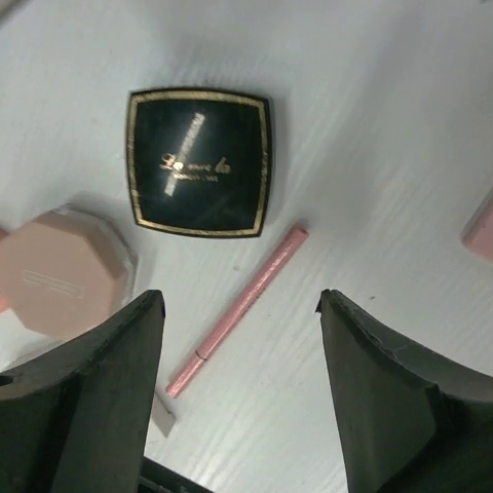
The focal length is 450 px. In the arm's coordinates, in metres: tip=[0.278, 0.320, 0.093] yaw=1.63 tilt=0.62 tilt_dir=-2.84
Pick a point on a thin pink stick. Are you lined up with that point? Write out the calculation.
Thin pink stick: at (297, 235)
Where the gripper would land, going straight down: (268, 238)
Gap right in the image ≈ 0.015 m
Gap up in the image ≈ 0.002 m
Image right, in the arm's axes = (cos(yaw), sin(yaw)) = (cos(1.63), sin(1.63)) = (-0.059, 0.998)
Image up, in the arm's axes = (-sin(yaw), cos(yaw)) = (-0.998, -0.059)
Move = gap right × image right + gap up × image up = 0.015 × (-0.059, 0.998) + 0.002 × (-0.998, -0.059) = (-0.003, 0.015) m
New position = tip + move = (0.278, 0.320) + (-0.003, 0.015) = (0.275, 0.335) m
Distance to move = √((-0.003)² + 0.015²) = 0.015 m
Lined up (within 0.02 m)? 0.015 < 0.02, so yes
